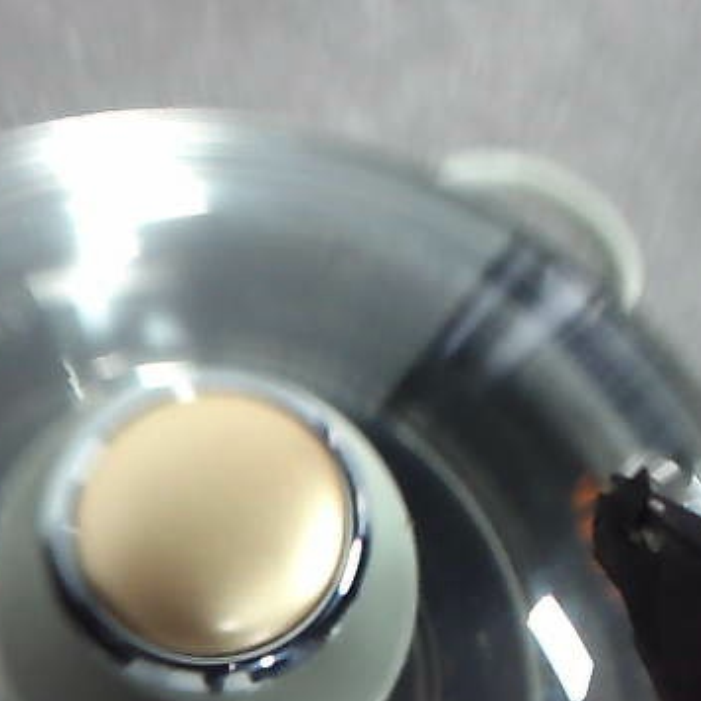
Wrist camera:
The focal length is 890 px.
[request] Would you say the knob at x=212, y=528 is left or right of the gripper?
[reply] Easy: left.
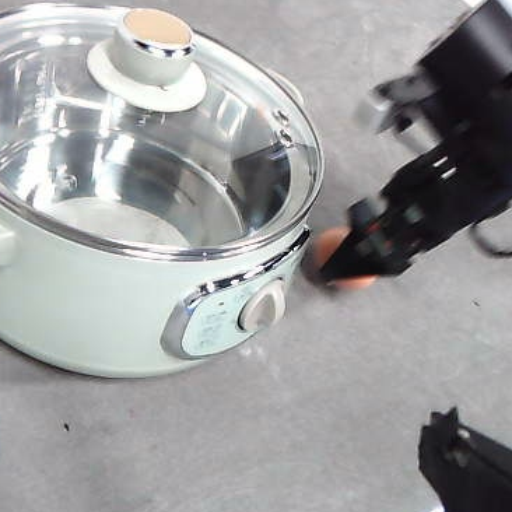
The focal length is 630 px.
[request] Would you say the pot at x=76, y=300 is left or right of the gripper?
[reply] Easy: left.
